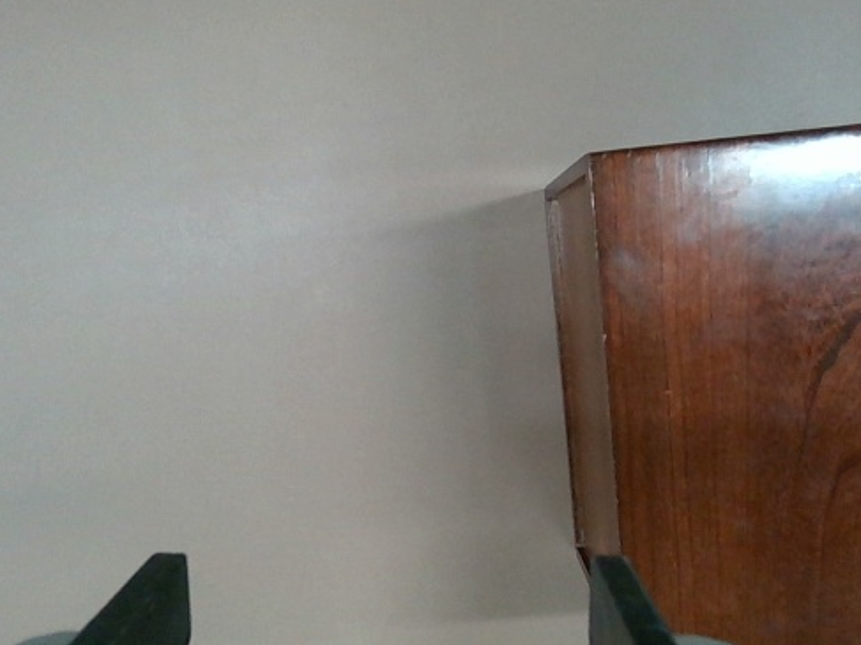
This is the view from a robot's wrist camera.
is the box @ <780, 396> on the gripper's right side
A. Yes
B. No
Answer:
A
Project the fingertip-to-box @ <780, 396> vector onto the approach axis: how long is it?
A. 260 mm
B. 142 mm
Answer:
A
